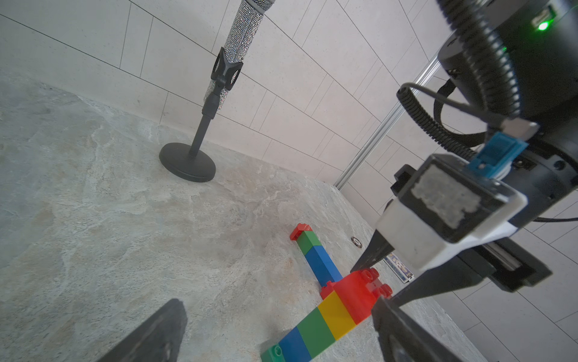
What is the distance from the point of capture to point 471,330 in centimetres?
60.0

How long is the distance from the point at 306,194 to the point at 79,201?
53.2cm

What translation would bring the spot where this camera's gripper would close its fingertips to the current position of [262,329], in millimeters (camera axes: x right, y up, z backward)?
(-23, -108, -149)

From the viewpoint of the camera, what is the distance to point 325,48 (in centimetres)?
56.1

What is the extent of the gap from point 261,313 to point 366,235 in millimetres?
563

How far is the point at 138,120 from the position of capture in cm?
44.9

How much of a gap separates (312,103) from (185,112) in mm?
376

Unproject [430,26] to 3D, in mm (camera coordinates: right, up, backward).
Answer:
(486, 494, -654)

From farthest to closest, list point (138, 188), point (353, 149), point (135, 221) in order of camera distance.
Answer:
point (353, 149) → point (138, 188) → point (135, 221)

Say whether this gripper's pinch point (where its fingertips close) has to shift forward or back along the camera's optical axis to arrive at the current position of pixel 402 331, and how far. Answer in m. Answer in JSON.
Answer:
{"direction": "back", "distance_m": 0.018}

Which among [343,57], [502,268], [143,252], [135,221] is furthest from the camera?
[343,57]

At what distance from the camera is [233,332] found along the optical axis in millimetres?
225

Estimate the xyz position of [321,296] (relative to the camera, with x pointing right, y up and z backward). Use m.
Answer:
(0.068, -0.171, -0.343)

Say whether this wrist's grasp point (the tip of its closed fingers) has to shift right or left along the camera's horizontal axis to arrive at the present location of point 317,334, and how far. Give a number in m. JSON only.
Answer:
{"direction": "right", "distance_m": 0.038}

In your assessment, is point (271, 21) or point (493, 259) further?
point (271, 21)

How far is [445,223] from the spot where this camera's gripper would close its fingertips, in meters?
0.089

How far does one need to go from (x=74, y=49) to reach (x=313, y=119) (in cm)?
58.7

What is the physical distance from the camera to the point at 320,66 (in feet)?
1.918

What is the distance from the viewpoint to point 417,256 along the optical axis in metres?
0.109

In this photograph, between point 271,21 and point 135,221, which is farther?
point 271,21

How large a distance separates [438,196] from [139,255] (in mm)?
288

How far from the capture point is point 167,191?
0.338 m

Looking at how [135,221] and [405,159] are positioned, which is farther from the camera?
[405,159]

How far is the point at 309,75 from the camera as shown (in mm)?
588

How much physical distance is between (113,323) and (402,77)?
37.38 inches

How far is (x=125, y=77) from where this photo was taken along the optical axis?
0.435 meters

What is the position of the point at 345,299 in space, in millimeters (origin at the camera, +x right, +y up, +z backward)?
(62, -99, -196)
